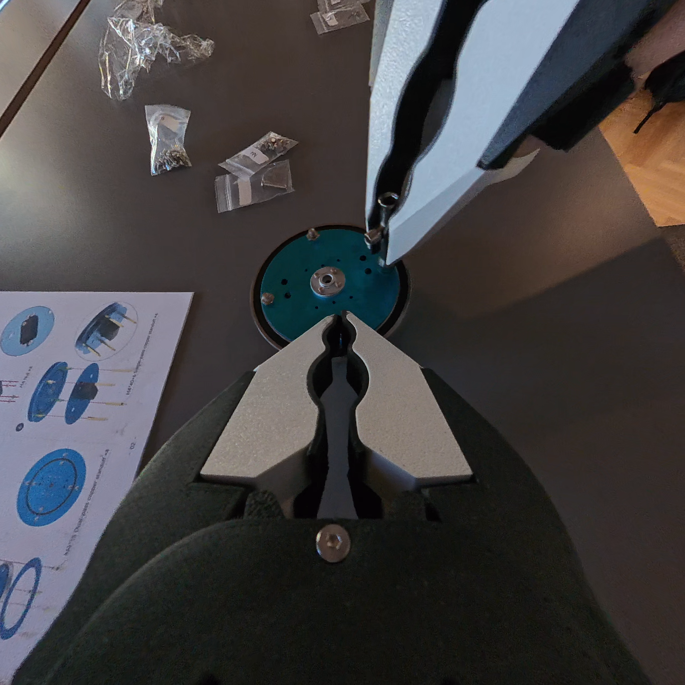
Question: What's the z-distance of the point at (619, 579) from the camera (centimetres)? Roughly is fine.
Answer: 12

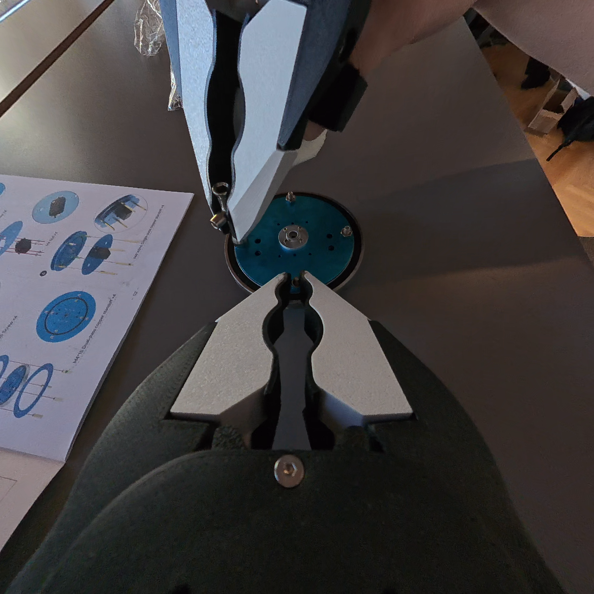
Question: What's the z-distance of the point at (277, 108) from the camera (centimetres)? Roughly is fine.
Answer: 10

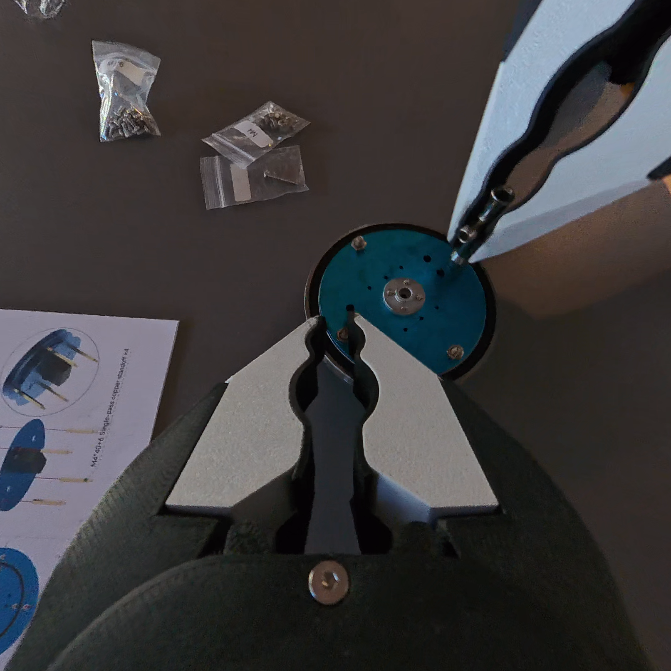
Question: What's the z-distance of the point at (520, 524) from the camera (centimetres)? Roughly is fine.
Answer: 6

